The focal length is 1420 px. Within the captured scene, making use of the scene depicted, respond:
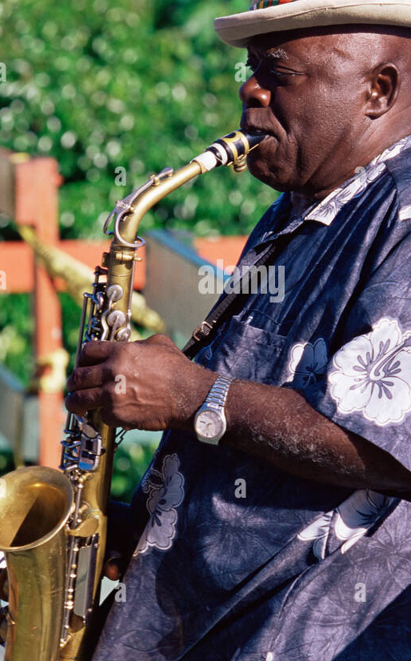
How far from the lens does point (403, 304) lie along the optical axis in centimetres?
172

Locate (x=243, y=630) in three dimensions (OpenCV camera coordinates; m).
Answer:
(0.05, 0.40, 1.88)

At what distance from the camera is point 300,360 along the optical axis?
1860 mm

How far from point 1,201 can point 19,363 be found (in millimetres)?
2756

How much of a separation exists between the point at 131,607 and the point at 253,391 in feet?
1.35

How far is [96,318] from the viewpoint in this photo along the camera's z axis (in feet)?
7.39

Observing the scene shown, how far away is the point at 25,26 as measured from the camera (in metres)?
7.02

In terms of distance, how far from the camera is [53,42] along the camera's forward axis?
7.02 metres

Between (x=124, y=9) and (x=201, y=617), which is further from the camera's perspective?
(x=124, y=9)

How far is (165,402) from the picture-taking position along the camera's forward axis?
1.82 meters

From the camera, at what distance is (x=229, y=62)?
7702 millimetres

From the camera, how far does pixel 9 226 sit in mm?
6874

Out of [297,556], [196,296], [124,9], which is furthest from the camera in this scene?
[124,9]

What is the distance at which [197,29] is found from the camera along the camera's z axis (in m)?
7.82

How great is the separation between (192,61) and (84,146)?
124cm

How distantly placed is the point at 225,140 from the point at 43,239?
7.69ft

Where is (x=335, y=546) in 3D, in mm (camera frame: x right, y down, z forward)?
(167, 277, 1828)

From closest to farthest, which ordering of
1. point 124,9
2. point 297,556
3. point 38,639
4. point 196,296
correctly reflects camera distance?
point 297,556 → point 38,639 → point 196,296 → point 124,9

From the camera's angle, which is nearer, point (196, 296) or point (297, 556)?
point (297, 556)

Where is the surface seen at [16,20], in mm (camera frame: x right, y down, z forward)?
(-940, -1540, 7080)

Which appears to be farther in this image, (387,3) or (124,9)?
(124,9)

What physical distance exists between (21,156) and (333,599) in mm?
2739

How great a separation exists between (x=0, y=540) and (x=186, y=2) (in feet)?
20.6
